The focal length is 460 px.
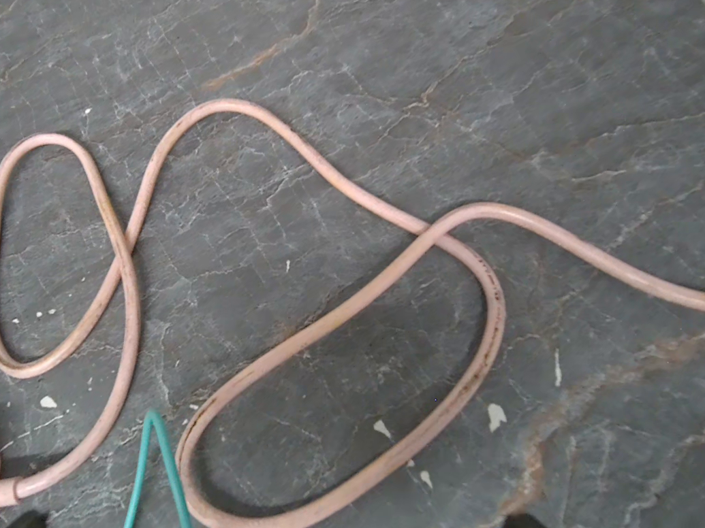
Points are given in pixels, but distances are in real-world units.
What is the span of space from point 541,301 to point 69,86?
31.0cm

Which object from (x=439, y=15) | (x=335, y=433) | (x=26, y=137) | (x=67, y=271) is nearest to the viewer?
(x=335, y=433)

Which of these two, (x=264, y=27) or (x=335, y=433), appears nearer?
(x=335, y=433)

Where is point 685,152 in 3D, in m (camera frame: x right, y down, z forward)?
(0.160, -0.051, 0.255)

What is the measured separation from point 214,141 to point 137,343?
119mm

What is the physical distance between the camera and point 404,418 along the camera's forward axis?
20.2cm

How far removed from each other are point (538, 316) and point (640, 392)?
0.150ft

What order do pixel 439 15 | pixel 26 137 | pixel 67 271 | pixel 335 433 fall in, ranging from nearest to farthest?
pixel 335 433, pixel 67 271, pixel 26 137, pixel 439 15

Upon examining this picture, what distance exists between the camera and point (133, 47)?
0.298 m

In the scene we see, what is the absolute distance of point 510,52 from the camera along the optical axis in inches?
11.23

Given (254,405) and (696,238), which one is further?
(696,238)

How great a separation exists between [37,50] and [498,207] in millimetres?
325

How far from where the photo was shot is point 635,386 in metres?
0.207

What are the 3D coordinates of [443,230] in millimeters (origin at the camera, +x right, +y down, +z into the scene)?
(40, -15, 224)

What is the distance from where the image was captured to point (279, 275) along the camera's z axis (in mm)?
229

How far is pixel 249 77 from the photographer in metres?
0.284

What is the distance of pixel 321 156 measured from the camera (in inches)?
9.88

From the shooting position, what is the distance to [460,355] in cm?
21.2

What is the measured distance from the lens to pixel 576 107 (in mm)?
268

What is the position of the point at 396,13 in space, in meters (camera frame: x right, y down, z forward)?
(0.025, -0.149, 0.302)

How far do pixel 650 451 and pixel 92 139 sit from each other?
0.319 m

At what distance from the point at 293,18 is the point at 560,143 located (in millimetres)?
180

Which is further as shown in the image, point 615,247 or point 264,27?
point 264,27
